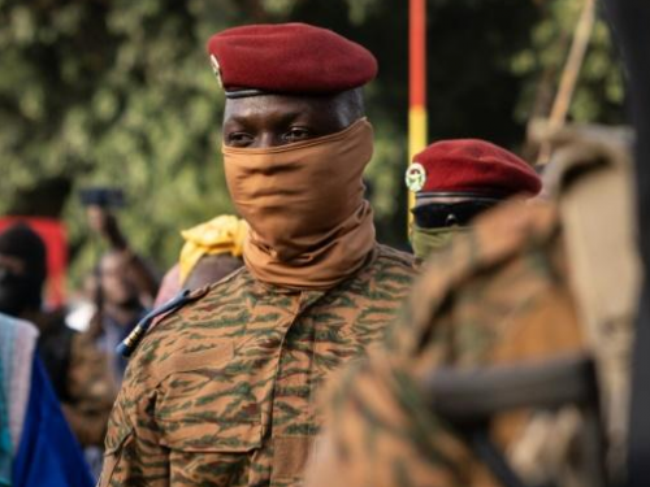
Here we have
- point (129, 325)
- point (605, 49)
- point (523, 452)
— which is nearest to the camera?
point (523, 452)

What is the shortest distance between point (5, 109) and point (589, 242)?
34.5 meters

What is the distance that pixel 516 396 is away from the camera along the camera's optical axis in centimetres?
367

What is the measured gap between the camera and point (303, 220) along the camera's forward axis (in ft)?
24.7

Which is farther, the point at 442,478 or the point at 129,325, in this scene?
the point at 129,325

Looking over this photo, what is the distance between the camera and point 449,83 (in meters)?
35.5

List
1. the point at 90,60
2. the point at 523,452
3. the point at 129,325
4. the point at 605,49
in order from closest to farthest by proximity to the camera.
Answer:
1. the point at 523,452
2. the point at 129,325
3. the point at 605,49
4. the point at 90,60

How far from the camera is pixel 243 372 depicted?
7.21 metres

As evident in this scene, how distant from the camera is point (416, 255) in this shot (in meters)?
8.29

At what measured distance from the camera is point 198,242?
11157mm

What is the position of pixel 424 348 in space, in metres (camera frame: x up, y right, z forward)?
(-0.13, 0.13, 4.05)

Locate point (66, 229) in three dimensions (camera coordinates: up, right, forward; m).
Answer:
(0.17, -3.00, 37.49)

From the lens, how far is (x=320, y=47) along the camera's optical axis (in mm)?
7496

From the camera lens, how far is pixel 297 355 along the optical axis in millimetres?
7249

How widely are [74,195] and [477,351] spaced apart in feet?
110

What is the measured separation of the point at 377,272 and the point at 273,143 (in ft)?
1.27

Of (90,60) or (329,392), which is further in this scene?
(90,60)

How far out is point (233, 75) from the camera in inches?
295

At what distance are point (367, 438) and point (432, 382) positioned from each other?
1.00 feet

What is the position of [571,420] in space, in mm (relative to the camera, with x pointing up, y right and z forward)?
(-207, 288, 3765)

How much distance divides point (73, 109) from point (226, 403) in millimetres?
30099

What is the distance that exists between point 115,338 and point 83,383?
553cm

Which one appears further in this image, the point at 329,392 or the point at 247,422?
the point at 247,422
